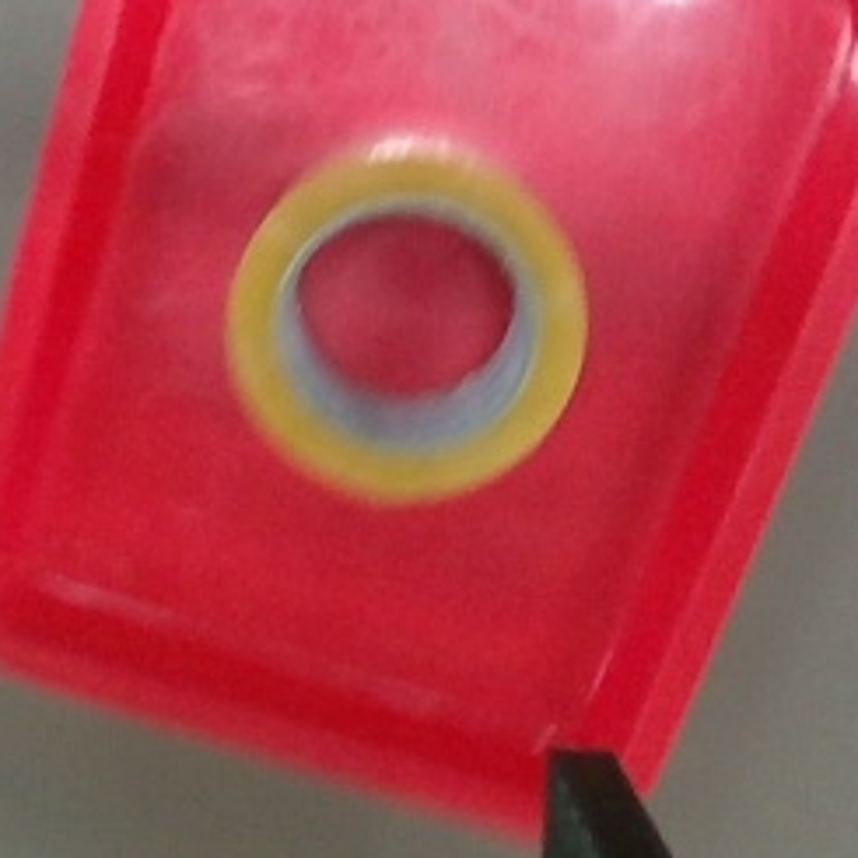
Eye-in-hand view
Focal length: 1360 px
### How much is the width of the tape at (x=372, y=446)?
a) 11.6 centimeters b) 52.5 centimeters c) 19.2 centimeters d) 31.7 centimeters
a) 11.6 centimeters

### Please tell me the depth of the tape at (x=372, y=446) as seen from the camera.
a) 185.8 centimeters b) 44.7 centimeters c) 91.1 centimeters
b) 44.7 centimeters

